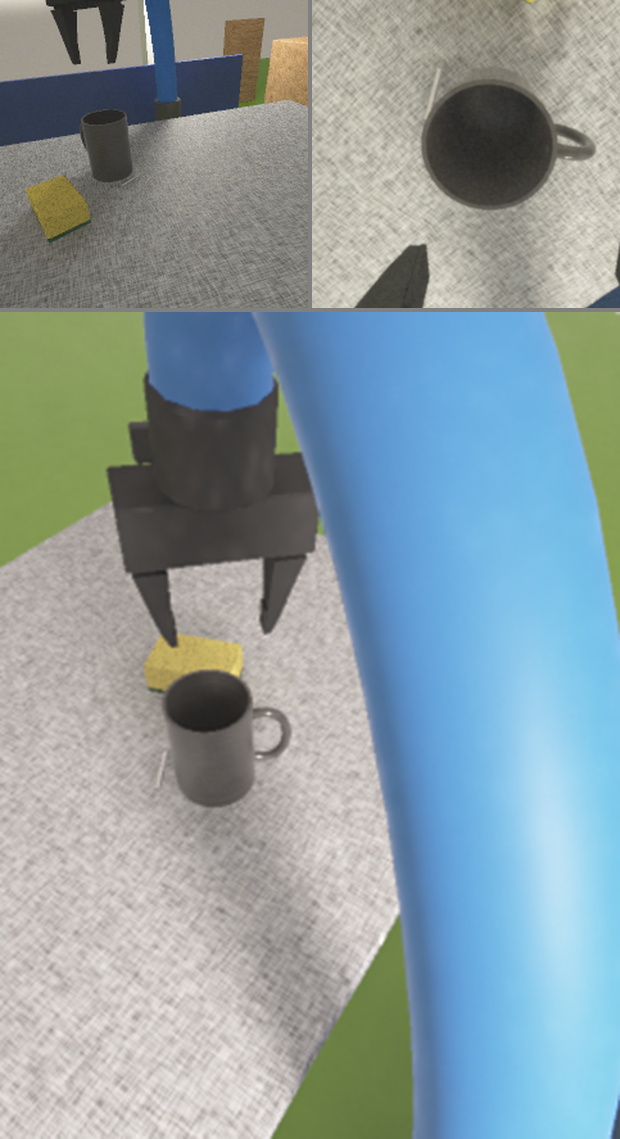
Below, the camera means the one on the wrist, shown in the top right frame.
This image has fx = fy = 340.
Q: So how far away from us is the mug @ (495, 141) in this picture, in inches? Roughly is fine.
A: 12 inches.
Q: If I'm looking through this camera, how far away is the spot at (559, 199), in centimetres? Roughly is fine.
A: Estimated at 33 centimetres.
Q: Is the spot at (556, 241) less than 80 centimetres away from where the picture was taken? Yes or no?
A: yes
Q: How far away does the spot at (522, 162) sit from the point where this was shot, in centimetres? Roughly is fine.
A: Close to 27 centimetres.
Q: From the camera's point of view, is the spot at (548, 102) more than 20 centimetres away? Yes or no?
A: yes
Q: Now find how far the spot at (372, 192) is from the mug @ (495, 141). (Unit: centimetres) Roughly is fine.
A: Somewhere around 13 centimetres.
